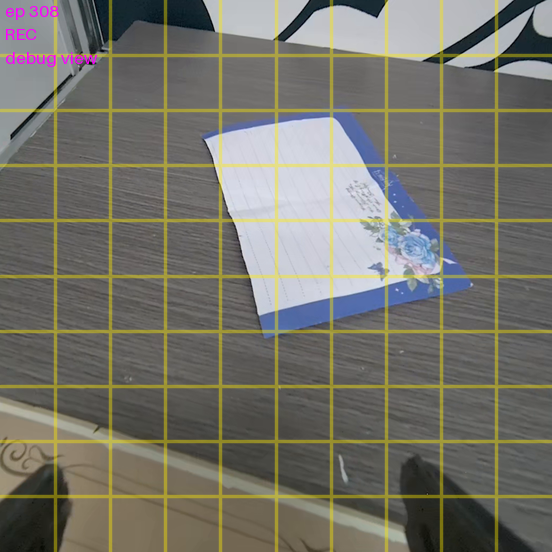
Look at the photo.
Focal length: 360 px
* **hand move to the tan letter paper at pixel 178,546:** 0.017 meters to the left, 0.043 meters down, 0.009 meters forward
